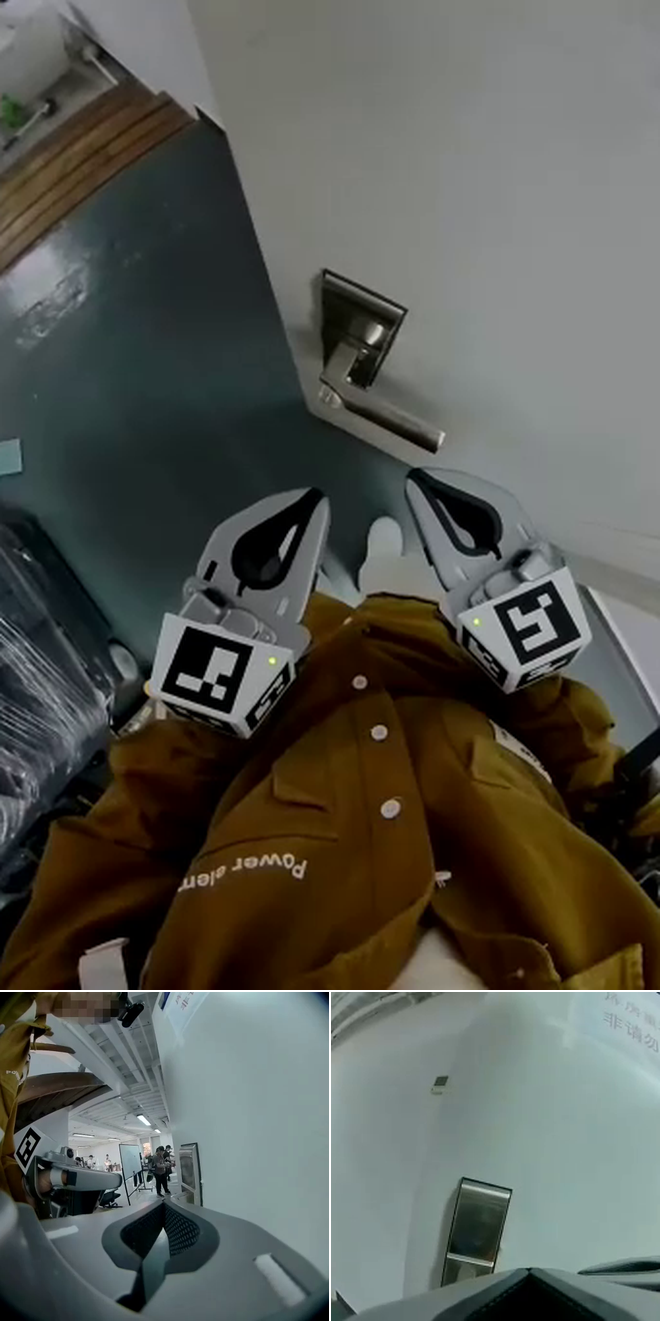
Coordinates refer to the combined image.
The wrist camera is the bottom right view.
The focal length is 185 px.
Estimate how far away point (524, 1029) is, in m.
0.214
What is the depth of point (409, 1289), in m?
0.200
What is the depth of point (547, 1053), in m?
0.220
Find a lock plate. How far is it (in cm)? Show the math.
Position in the image: (474, 1232)
Endpoints: (450, 1231), (500, 1242)
Apparent span = √((500 − 450)² + (1242 − 1231)²) = 51 px
Actual span ≈ 6.0 cm
Depth = focal length × actual span ÷ apparent span = 185 × 6.0 ÷ 51 = 21.8 cm
